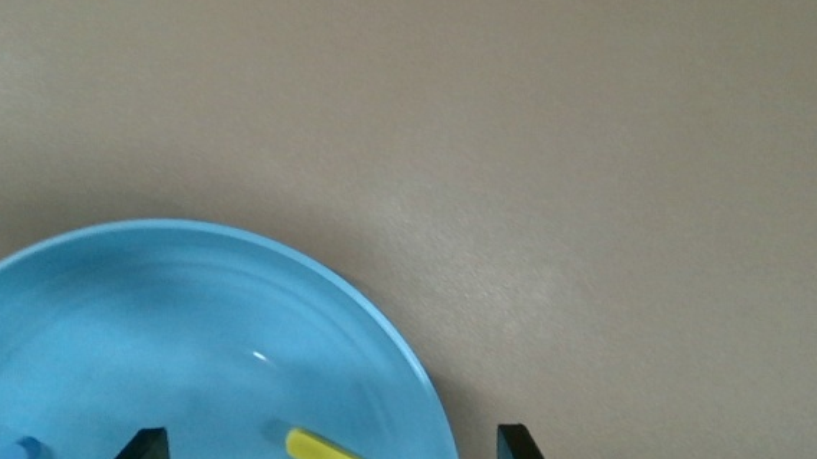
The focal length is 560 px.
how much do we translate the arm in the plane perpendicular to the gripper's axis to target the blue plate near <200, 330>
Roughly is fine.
Roughly 50 mm left and 20 mm up.

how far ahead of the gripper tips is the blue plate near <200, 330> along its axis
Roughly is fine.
39 mm ahead.

